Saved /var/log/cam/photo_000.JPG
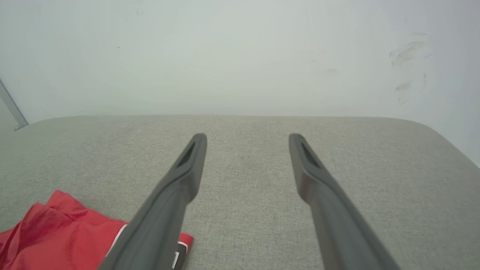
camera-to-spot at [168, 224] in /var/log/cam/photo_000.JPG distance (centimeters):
7
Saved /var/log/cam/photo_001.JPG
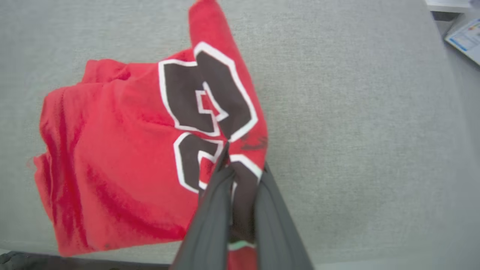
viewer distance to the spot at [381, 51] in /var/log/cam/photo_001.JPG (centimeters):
20
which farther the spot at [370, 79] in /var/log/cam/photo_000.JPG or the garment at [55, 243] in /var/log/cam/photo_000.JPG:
spot at [370, 79] in /var/log/cam/photo_000.JPG
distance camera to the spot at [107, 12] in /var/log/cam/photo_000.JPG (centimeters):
60
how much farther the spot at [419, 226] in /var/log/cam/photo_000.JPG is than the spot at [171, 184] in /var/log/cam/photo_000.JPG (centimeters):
16
